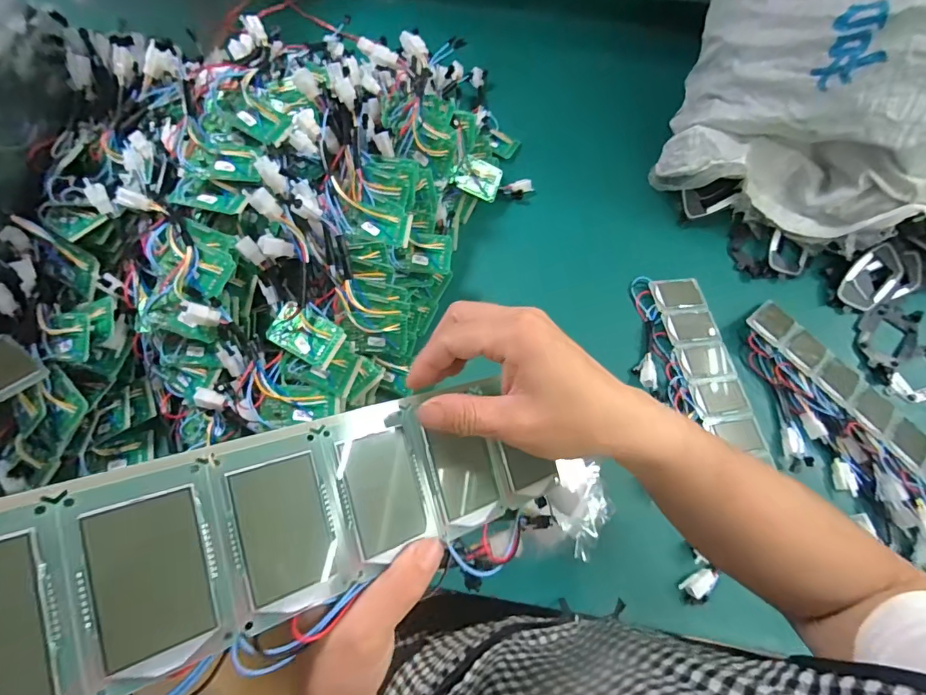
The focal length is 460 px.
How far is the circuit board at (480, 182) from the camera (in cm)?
64.2
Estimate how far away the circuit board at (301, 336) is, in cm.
49.3
